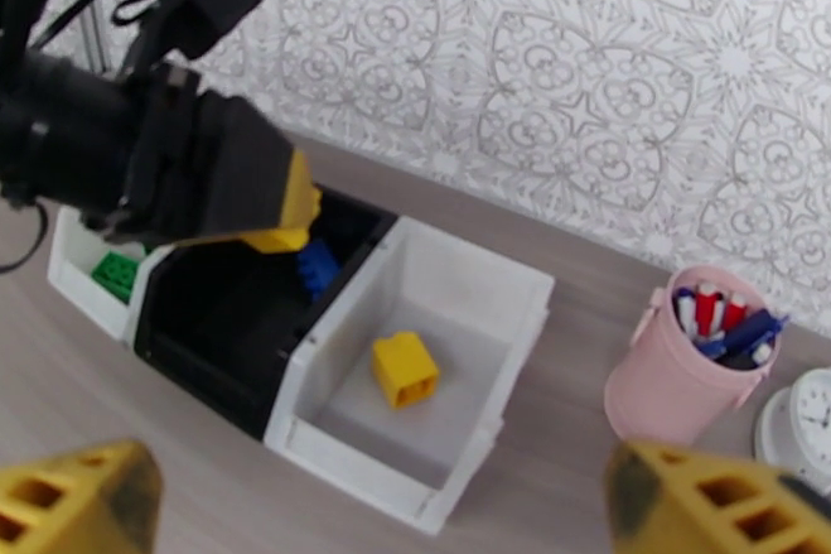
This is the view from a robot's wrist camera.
Q1. Which way, left or right, would I slide the gripper in a photo edit to move it toward the blue lego at (314, 270)?
A1. left

Q2. To make the blue lego at (314, 270)'s bounding box enclose the green lego at (115, 273) as well, do you extend it on the left or right side?
A2. left

Q3. Suppose the camera faces due south. Is the green lego at (115, 273) on the west or east side of the yellow lego at (405, 371)?
A3. east

